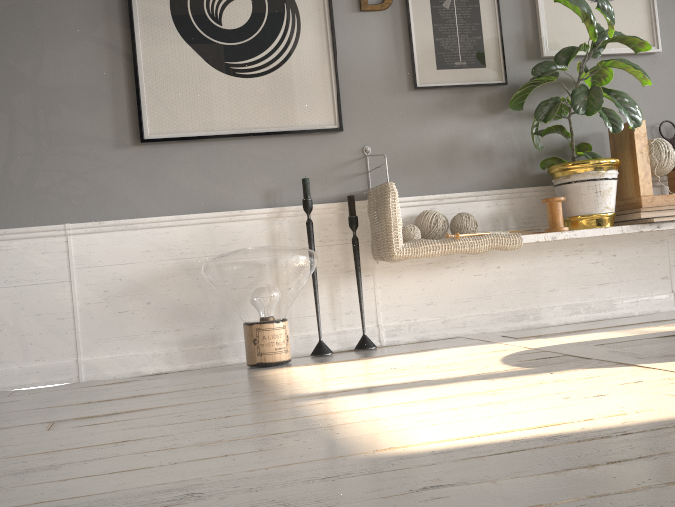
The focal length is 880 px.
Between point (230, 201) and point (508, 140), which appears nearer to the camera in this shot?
point (230, 201)

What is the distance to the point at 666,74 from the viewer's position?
396cm

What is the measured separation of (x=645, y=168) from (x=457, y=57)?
0.91m

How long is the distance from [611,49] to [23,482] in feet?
10.4

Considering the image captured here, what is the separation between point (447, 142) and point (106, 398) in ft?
5.86

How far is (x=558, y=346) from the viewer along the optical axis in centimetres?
293

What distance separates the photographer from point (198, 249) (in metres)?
3.48

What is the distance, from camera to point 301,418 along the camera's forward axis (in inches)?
79.3

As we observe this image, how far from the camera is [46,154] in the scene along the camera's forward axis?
11.1 feet

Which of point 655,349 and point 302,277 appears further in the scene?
point 302,277

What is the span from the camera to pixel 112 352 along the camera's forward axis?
340 cm

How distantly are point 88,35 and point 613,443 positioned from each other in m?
2.69

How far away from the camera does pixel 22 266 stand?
3.34 metres

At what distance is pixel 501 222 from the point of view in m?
3.76

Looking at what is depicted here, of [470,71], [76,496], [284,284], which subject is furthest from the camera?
[470,71]

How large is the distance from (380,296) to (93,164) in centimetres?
125

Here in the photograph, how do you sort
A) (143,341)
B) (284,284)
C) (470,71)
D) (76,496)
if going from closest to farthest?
(76,496), (284,284), (143,341), (470,71)

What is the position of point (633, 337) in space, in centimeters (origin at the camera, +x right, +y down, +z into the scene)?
(101, 29, 298)

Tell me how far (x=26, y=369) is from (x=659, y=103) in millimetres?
2910

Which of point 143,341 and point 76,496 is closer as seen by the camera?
point 76,496

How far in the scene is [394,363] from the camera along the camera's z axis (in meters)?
2.92

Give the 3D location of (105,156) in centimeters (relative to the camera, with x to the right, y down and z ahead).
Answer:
(-90, -37, 342)

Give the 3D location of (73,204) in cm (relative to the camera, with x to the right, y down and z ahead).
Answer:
(-101, -19, 339)
